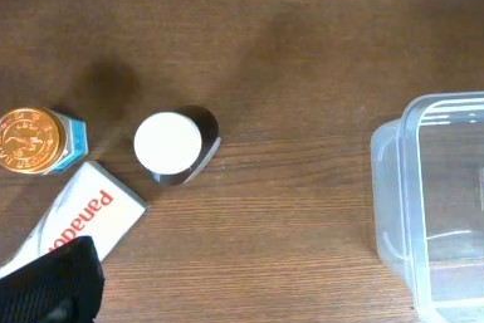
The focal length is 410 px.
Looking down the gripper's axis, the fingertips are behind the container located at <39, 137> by 5 inches.
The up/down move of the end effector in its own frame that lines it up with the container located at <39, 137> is 2 inches down.
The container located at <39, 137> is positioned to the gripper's left.
